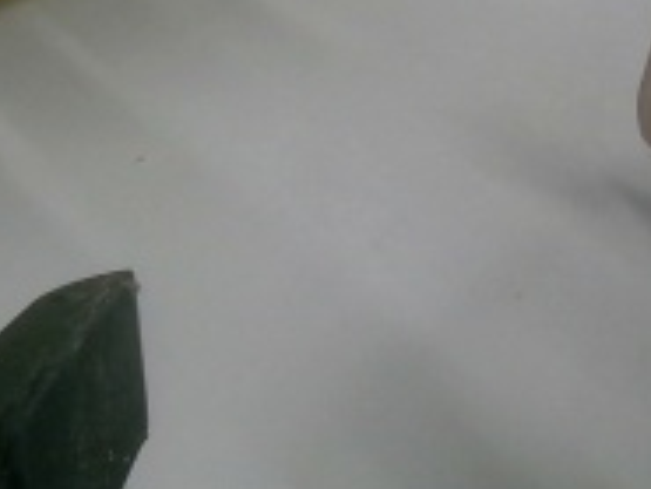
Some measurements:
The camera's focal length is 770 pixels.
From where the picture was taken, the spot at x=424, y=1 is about 24.5 cm away.
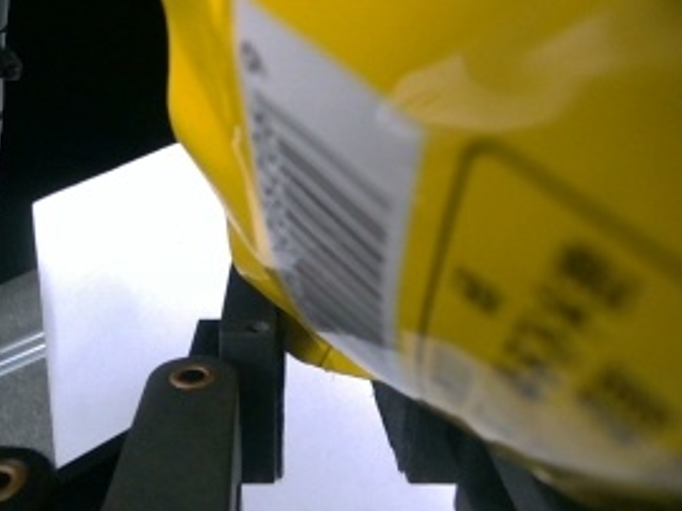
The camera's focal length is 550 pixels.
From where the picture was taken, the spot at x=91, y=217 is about 34.1 cm away.
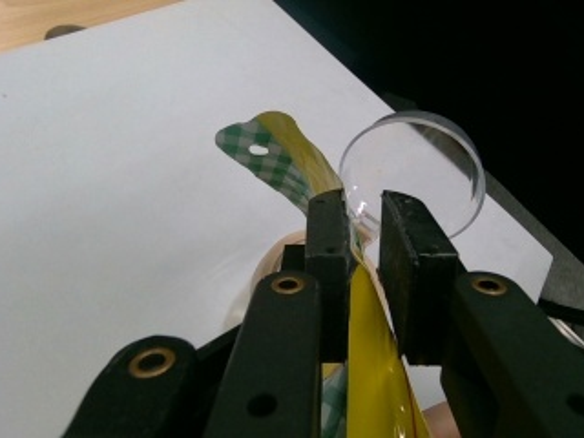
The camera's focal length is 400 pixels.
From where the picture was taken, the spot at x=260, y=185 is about 35.9 cm away.
